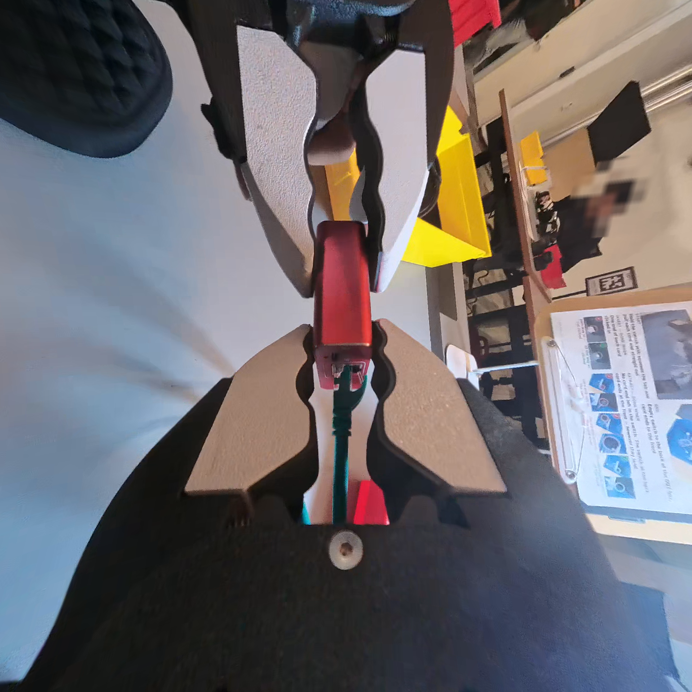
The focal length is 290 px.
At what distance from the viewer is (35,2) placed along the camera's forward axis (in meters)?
0.153

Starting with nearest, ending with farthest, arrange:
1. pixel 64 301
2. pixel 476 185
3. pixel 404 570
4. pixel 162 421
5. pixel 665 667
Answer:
pixel 404 570, pixel 64 301, pixel 162 421, pixel 476 185, pixel 665 667

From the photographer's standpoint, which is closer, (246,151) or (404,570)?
(404,570)

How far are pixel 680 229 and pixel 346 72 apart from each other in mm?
5081

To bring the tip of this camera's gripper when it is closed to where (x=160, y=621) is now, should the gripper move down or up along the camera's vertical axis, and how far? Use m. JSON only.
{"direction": "down", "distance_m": 0.048}

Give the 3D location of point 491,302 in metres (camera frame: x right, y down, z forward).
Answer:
(1.821, -0.541, 3.644)

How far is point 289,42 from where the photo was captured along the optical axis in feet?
0.343

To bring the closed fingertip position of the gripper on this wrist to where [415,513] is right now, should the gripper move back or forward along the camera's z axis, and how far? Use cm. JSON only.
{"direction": "back", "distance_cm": 8.6}

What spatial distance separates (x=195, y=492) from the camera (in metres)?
0.062

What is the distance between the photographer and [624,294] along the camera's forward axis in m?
0.442

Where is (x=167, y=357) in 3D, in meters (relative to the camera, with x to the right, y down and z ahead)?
(-0.119, 0.008, 0.194)

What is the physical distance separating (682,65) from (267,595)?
633.0cm

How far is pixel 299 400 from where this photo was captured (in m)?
0.085

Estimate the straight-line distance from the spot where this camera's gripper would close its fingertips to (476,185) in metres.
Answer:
0.486

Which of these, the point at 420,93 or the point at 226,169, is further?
the point at 226,169

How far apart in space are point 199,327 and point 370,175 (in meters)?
0.159

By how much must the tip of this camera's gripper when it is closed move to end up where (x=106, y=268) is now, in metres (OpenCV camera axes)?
(-0.145, -0.039, 0.032)

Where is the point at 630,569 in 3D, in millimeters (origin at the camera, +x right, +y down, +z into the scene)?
(2926, 2300, 2982)

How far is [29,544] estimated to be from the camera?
0.138 meters

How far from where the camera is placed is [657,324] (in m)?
0.421

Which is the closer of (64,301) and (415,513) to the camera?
(415,513)

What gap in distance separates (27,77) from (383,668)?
26.7 cm

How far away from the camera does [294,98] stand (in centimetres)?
10.5

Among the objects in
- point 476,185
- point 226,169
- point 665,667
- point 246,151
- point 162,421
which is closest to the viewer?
point 246,151

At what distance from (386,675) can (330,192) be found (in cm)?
37.3

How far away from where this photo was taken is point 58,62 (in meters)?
0.157

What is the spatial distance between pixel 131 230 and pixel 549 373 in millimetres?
532
